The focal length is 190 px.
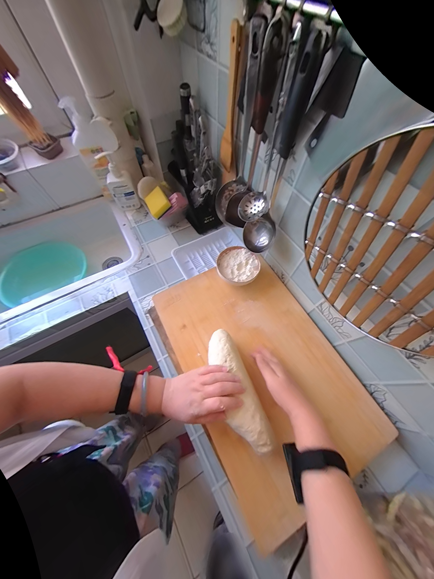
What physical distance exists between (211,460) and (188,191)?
2.458 feet

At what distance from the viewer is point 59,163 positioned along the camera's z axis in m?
0.65

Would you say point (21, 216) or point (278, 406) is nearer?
point (278, 406)

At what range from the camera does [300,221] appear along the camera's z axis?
0.42 meters

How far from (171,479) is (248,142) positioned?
3.196ft

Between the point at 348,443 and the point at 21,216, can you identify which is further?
the point at 21,216

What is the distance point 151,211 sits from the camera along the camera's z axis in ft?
2.04

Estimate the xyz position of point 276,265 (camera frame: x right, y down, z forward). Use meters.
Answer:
(0.169, -0.068, 0.542)

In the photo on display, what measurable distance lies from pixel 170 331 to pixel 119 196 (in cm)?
54.3

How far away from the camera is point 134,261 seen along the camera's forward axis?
65.1cm

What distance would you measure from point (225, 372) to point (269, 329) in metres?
0.19

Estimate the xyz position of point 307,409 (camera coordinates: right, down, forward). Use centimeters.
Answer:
(14.6, 19.3, 30.6)

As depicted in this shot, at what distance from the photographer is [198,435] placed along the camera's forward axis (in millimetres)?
448

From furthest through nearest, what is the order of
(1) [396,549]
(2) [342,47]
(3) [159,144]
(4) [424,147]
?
(3) [159,144] > (1) [396,549] > (2) [342,47] > (4) [424,147]

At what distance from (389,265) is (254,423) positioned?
312mm

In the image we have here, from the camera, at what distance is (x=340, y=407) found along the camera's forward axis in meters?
0.41

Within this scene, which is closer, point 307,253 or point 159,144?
point 307,253

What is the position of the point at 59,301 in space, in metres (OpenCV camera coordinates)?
(-0.487, 0.036, 0.587)

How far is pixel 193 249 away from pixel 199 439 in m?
0.54

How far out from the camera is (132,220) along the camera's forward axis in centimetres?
72.1

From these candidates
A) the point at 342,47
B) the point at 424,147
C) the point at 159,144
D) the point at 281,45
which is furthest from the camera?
the point at 159,144

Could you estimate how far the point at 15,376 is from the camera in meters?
0.25

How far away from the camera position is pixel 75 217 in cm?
77.0
